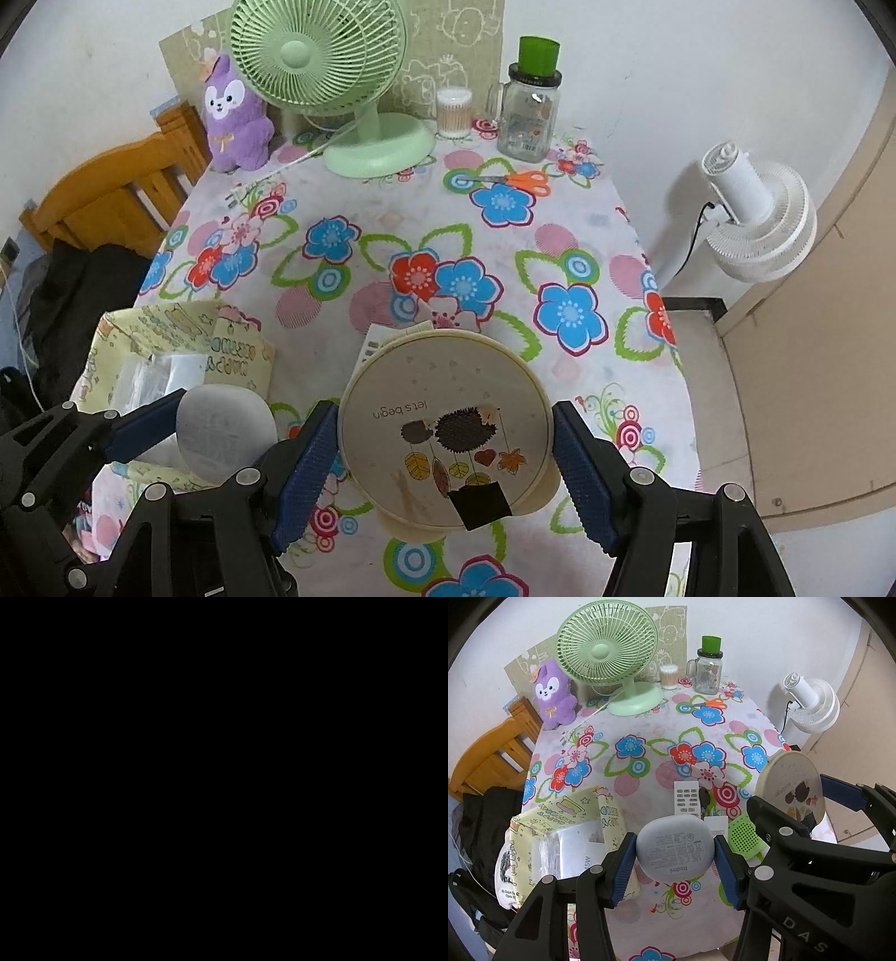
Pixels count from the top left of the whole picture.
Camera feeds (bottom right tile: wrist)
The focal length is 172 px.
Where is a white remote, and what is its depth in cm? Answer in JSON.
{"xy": [687, 797], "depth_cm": 29.4}
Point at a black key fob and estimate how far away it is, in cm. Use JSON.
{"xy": [703, 796], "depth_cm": 29.5}
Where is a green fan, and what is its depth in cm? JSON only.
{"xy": [608, 653], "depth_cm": 22.7}
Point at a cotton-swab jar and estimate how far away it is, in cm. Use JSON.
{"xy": [669, 677], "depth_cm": 44.1}
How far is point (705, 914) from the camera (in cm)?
22.3
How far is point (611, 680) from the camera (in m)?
0.31
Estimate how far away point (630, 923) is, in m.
0.22
